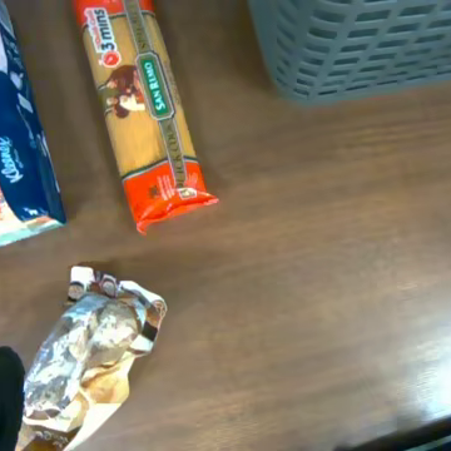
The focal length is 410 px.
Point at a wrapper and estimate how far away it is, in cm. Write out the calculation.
Pixel: (103, 336)
Opposite edges: (39, 351), (128, 389)
Span in the image = √((128 - 39)² + (389 - 351)²) = 97 px
True span ≈ 8.7 cm
Distance from the camera = focal length · true span / span in the image = 410 · 8.7 / 97 = 36.8 cm
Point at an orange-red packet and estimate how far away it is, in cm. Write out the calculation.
Pixel: (122, 38)
Opposite edges: (105, 117), (177, 93)
Span in the image = √((177 - 105)² + (117 - 93)²) = 76 px
True span ≈ 8.0 cm
Distance from the camera = focal length · true span / span in the image = 410 · 8.0 / 76 = 43.2 cm
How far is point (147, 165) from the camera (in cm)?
41.7
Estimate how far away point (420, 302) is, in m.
0.460
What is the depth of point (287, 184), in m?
0.466
